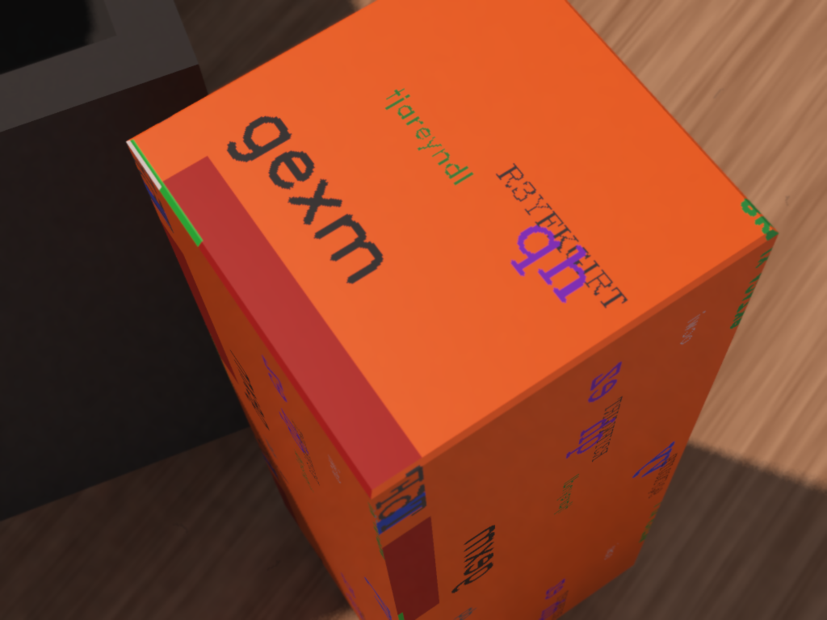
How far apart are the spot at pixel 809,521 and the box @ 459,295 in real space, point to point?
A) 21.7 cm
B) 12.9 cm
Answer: A) 21.7 cm
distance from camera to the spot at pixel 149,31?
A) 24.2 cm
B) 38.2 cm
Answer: A) 24.2 cm
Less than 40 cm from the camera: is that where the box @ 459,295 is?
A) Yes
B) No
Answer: A) Yes
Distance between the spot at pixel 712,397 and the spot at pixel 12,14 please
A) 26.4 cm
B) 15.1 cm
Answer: A) 26.4 cm
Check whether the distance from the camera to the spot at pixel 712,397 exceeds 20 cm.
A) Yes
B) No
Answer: A) Yes
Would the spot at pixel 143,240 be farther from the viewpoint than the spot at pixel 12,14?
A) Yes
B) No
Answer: B) No
